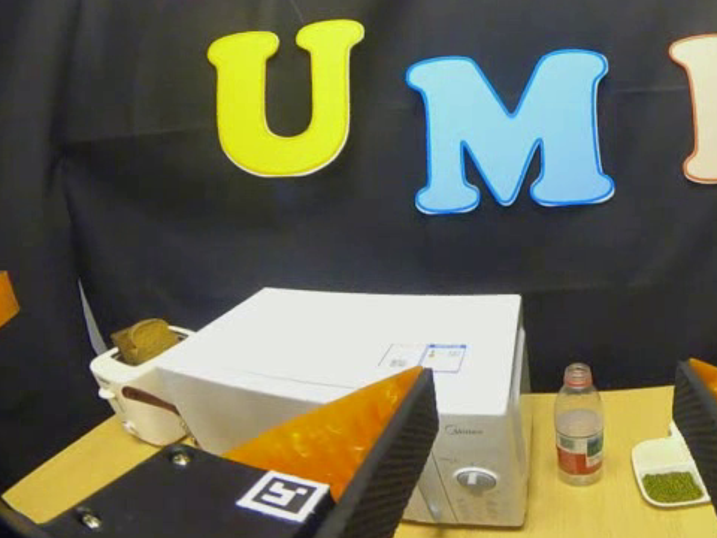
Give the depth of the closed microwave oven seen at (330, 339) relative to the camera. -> Its depth is about 59.3 cm.
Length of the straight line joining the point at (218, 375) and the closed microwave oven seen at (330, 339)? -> Straight line: 15.3 cm.
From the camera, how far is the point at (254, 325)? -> Looks like 65.6 cm.
